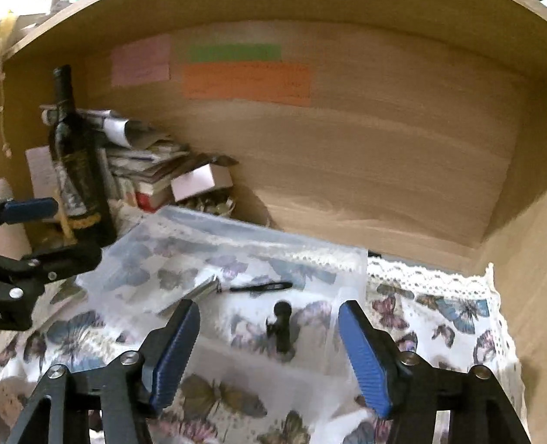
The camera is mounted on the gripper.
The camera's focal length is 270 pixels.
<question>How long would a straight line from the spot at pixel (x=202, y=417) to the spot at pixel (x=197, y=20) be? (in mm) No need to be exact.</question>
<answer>about 503 mm</answer>
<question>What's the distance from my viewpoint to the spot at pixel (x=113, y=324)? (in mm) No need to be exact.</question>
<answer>about 244 mm</answer>
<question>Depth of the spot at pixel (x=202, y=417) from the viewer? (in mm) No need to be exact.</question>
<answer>about 175 mm</answer>
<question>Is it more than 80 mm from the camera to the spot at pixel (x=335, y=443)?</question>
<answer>yes</answer>
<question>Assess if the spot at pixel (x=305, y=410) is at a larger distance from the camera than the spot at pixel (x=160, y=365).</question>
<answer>yes</answer>
